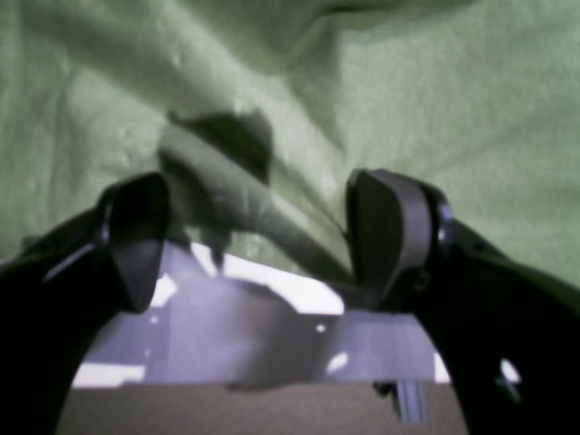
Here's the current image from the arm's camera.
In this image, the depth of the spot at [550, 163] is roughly 4.7 in.
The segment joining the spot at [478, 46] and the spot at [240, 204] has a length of 3.9 in.
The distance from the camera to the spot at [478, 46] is 4.6 in.
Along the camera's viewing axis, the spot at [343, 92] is 4.5 in out.
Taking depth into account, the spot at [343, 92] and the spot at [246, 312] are 3.3 in apart.
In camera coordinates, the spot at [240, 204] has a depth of 4.2 in.
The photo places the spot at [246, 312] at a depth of 4.6 in.
